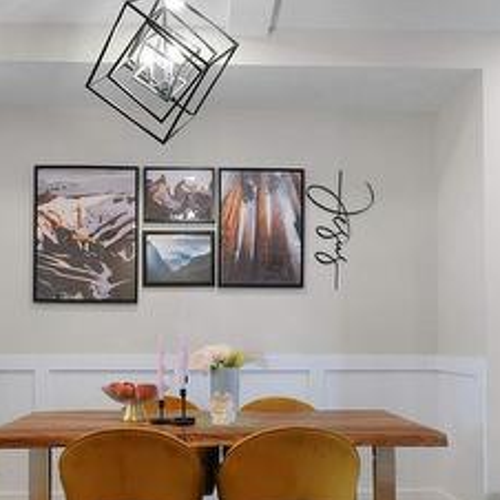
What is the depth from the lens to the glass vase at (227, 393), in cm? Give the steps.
Edges: (230, 367), (231, 413)
Actual size parallel to the image plane ~ 22.0 cm
Apparent size = sqrt((231 - 230)**2 + (413 - 367)**2) = 46 px
Focal length ~ 680 px
Depth = focal length * actual size / apparent size = 680 * 22.0 / 46 = 325.2 cm
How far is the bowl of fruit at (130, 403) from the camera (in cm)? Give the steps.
Edges: (102, 390), (158, 390)
Actual size parallel to the image plane ~ 23.8 cm
Apparent size = 158 - 102 = 56 px
Depth = focal length * actual size / apparent size = 680 * 23.8 / 56 = 289.0 cm
